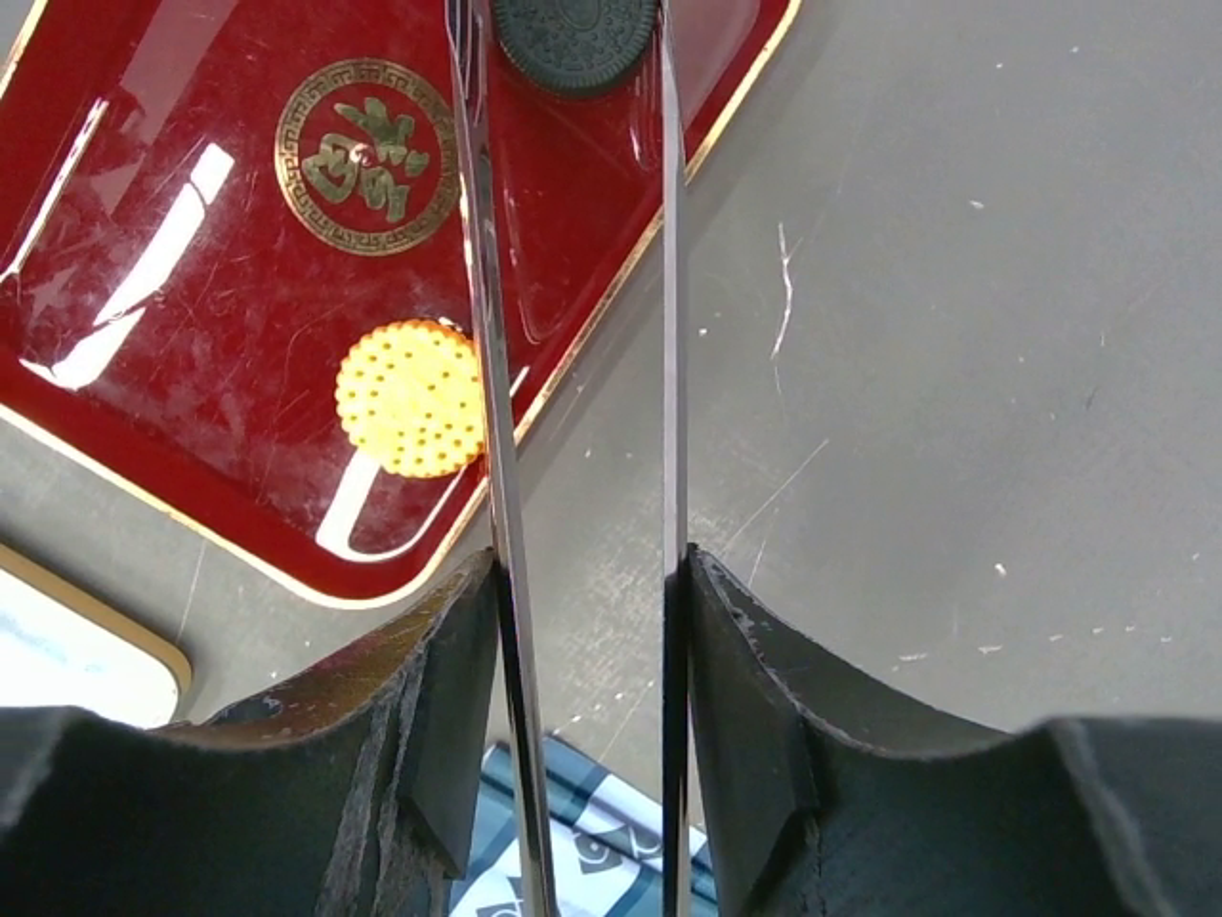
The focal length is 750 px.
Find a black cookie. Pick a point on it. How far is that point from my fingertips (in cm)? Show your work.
Where the fingertips would meet: pixel (592, 566), depth ≈ 14.9 cm
Black cookie: pixel (575, 48), depth ≈ 20.3 cm
Ahead = object depth - fingertip depth = 20.3 - 14.9 = 5.4 cm
Right of the fingertips ≈ -0.6 cm
Down from the fingertips ≈ -13.4 cm
Straight-line distance = sqrt(ahead^2 + right^2 + down^2) = sqrt(5.4^2 + (-0.6)^2 + (-13.4)^2) = 14.5 cm
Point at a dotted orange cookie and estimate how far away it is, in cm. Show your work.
Pixel: (409, 396)
Edge pixels: (405, 322), (413, 476)
Span in the image = sqrt((413 - 405)^2 + (476 - 322)^2) = 154 px
Physical span ≈ 4.6 cm
Depth = focal length * physical span / span in the image = 750 * 4.6 / 154 = 22.4 cm
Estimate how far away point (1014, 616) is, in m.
0.256
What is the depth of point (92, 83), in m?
0.211
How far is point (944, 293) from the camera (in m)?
0.234
